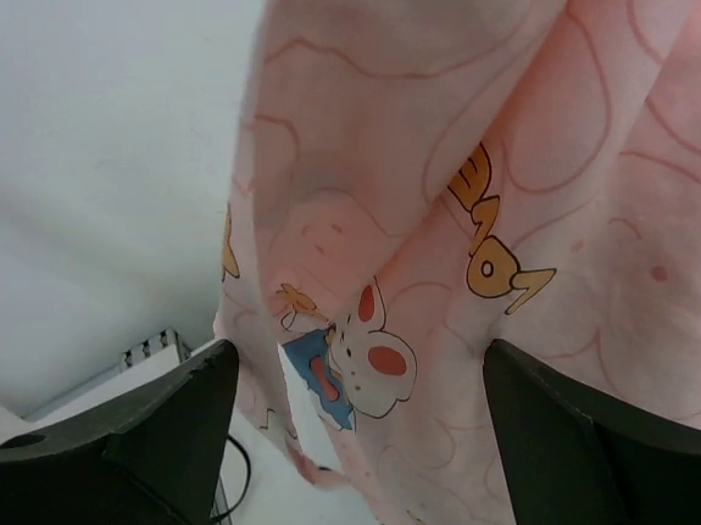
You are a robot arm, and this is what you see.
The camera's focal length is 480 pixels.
Q1. Say which is nearer to the lens: the point at (144,186) or the orange letters located at (479,281). Tell me briefly.
A1. The nearer one is the orange letters located at (479,281).

Q2. How much greater is the camera distance to the point at (587,364) than to the point at (90,461), in meters? Tell me briefly.
A2. The point at (587,364) is farther by 0.07m.

Q3. What's the z-distance of the point at (165,79) from the camera, in meters? Tell me briefly.
A3. About 0.56m.

Q4. In terms of depth, which comes first from the camera: the point at (121,510) or the point at (266,364)? Tell me briefly.
A4. The point at (121,510) is nearer.

Q5. From the point at (144,186), how far is the orange letters located at (479,281), in meters? Tell me briefly.
A5. Estimated: 0.58m.

Q6. From where this photo was taken, how far away is the point at (387,335), in meters? Tell me briefly.
A6. About 0.16m from the camera.

